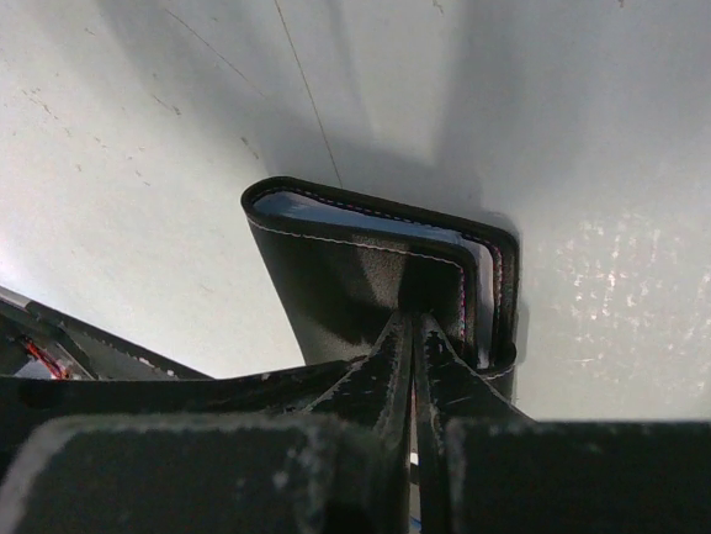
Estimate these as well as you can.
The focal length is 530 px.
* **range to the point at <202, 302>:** 26 cm
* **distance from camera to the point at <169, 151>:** 18 cm
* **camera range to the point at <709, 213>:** 10 cm
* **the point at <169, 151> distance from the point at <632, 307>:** 15 cm
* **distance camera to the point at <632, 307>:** 12 cm
